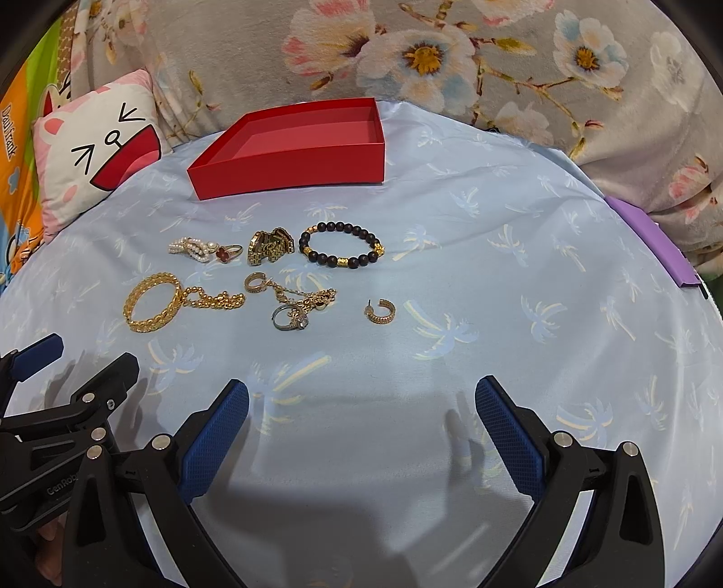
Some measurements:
Say whether the spot at x=255, y=382 sits closer to the lens than the spot at x=348, y=289 does. -> Yes
Looking at this photo, what's the depth of the spot at x=293, y=113? -> Approx. 416mm
What's nearer the camera in this picture, the spot at x=254, y=526 or the spot at x=496, y=367? -> The spot at x=254, y=526
The spot at x=292, y=192 closer than the spot at x=347, y=525? -> No
How far does the spot at x=347, y=525 sit from the spot at x=348, y=289? -> Approx. 144mm
